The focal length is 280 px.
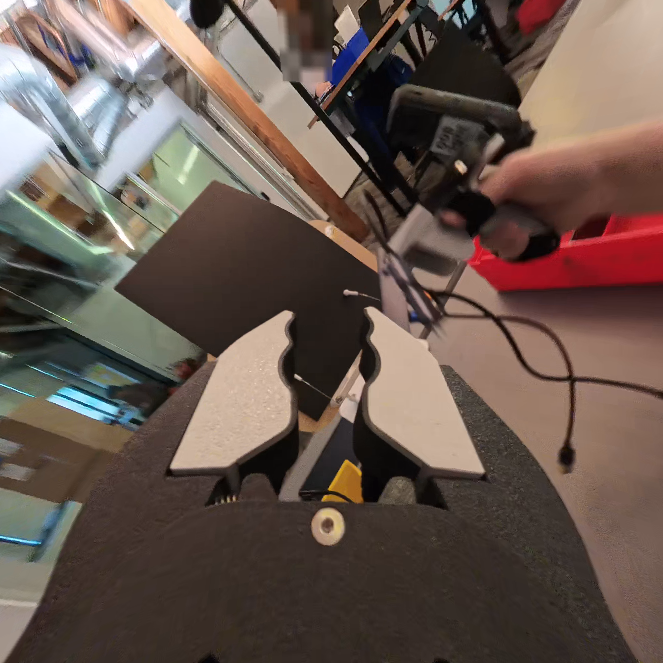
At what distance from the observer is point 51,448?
2.269m

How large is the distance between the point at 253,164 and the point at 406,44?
2.782 metres

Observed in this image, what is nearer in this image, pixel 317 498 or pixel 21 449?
pixel 317 498

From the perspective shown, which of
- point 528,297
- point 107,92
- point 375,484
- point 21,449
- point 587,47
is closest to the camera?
point 375,484

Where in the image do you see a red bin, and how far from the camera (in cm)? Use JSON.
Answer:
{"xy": [592, 258], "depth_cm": 36.5}

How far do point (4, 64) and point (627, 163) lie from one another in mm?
3040

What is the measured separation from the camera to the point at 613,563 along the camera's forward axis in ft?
0.838

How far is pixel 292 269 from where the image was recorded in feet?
1.631

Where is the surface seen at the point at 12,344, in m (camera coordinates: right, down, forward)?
(-5.249, 0.213, 4.579)

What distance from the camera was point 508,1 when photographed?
362.0 centimetres

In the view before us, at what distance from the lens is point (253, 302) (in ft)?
1.570

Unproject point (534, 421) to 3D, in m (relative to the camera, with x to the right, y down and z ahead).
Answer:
(0.267, 0.118, 0.366)

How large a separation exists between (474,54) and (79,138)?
9.736ft

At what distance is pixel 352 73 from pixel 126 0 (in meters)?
1.853

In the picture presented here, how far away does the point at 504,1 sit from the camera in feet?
11.927

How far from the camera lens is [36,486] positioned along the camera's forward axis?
224.5 centimetres

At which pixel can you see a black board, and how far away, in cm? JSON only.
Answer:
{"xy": [233, 272], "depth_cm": 49.0}

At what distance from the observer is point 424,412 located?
7.6cm

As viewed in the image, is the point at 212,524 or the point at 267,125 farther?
the point at 267,125
